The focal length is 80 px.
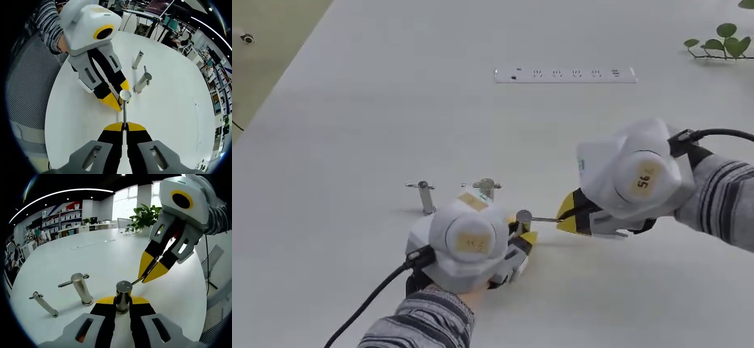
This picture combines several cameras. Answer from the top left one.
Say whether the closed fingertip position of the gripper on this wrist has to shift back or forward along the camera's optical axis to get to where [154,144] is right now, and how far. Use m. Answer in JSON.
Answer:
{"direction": "back", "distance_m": 0.077}

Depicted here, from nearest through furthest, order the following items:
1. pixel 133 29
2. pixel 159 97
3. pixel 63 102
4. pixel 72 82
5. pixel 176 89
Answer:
pixel 63 102
pixel 72 82
pixel 159 97
pixel 176 89
pixel 133 29

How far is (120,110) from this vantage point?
0.144 metres

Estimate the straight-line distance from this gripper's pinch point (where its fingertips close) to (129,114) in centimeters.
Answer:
5.0

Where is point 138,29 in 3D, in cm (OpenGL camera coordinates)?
(56.2, 184.3, -182.6)

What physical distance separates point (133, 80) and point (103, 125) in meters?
0.146

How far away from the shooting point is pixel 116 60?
13.9 cm

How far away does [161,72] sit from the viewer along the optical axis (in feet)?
0.881

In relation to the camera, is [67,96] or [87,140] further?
[67,96]

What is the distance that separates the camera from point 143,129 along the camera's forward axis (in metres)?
0.082

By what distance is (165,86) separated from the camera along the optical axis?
0.778ft

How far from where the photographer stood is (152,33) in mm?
1501

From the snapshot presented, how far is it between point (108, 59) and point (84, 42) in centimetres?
6.2

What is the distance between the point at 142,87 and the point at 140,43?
0.301m

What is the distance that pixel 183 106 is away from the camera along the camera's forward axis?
21.4 centimetres

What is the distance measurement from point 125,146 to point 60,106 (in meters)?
0.180

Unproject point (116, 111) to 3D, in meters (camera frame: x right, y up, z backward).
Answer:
(-0.010, -0.051, -0.169)

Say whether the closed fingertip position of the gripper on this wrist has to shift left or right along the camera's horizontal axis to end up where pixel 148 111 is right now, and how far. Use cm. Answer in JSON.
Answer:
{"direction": "right", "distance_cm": 6.9}

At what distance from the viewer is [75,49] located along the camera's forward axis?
76 mm

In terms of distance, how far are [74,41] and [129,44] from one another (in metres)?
0.316

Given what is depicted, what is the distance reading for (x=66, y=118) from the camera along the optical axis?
135mm

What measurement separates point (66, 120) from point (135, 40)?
456mm

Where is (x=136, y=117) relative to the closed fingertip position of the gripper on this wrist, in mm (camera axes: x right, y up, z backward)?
(34, -7, -45)

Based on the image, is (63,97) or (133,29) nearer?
(63,97)

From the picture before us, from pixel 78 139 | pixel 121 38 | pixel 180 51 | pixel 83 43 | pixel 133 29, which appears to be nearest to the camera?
pixel 83 43

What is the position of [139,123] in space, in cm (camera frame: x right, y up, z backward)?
(4.5, -8.3, -16.5)
